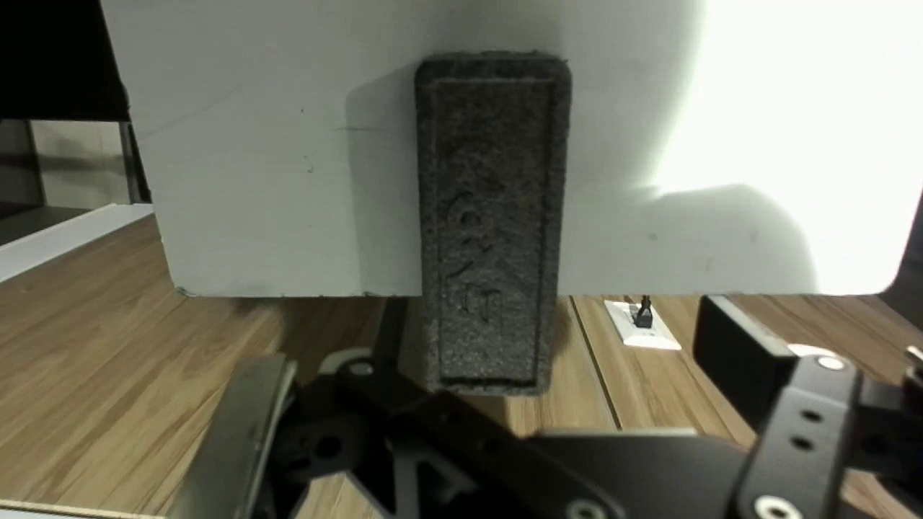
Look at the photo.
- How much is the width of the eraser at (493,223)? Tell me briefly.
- I'd put it at 0.045 metres.
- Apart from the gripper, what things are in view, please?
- Dark grey block, white panel, wood-look surface
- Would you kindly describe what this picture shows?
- A robot gripper is near a dark grey rectangular block with raised lettering, which overlaps the edge of a white panel, with a wood-look surface behind.
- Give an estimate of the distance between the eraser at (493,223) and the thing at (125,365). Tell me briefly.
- Just about 0.637 metres.
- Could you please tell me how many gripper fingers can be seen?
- Two
